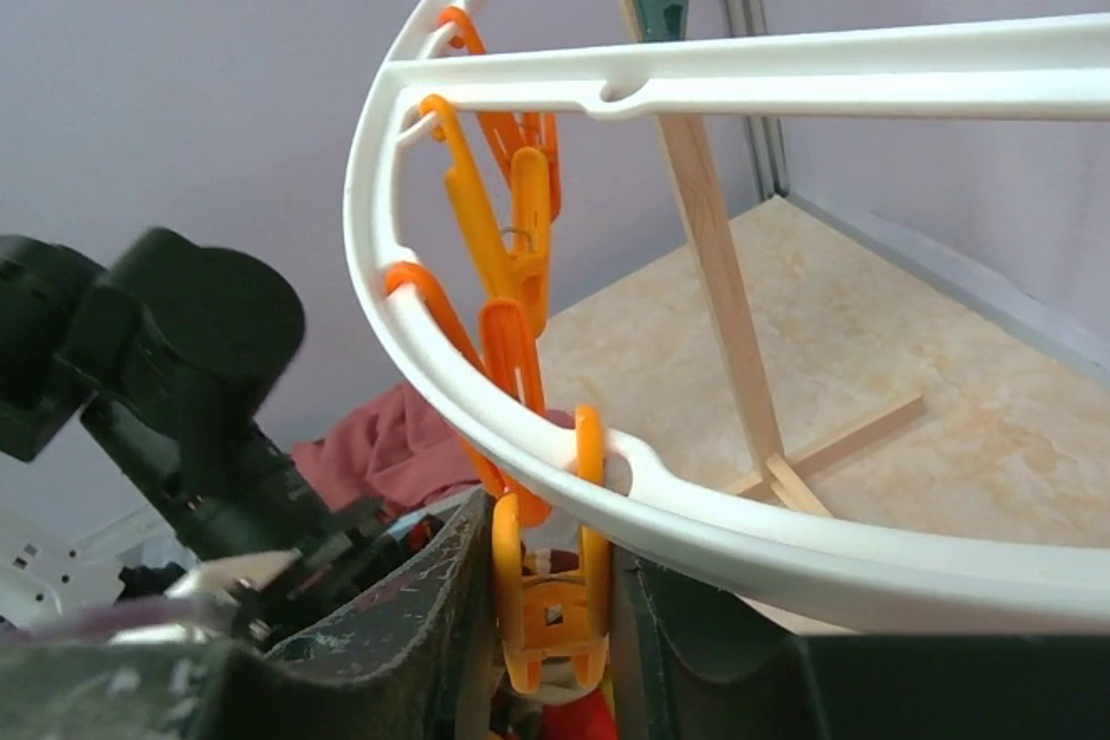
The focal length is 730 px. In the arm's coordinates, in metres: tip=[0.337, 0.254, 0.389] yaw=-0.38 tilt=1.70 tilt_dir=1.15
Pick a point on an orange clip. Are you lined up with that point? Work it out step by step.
Orange clip: at (513, 267)
Where the gripper would land if lowered straight down: (560, 507)
Offset right in the image ≈ -0.002 m
Offset up in the image ≈ 0.046 m
Image right, in the arm's axes = (cos(yaw), sin(yaw)) = (cos(-0.38), sin(-0.38)) = (0.929, -0.371)
Image up, in the arm's axes = (-sin(yaw), cos(yaw)) = (0.371, 0.929)
Move = offset right · image right + offset up · image up = -0.002 · (0.929, -0.371) + 0.046 · (0.371, 0.929) = (0.015, 0.043) m
Target = tip + move = (0.337, 0.254) + (0.015, 0.043) = (0.352, 0.297) m
Length of the move = √(0.015² + 0.043²) = 0.046 m
Lined up (within 0.02 m)? 0.046 ≥ 0.02, so no
